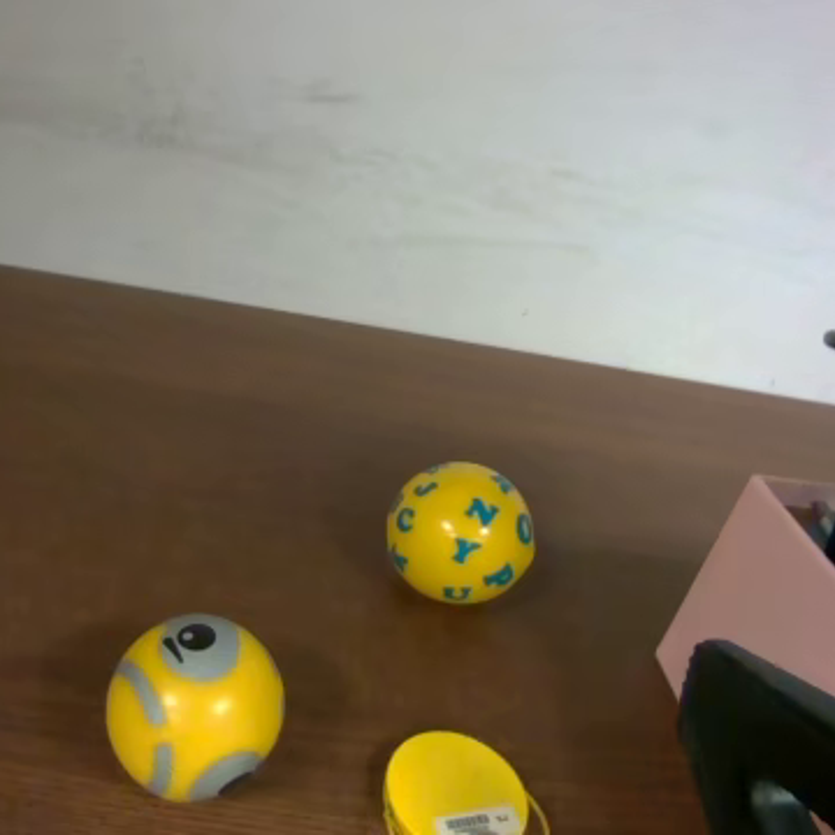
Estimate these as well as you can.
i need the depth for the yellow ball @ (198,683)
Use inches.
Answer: 9.0
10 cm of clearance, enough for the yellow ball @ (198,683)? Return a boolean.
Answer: True
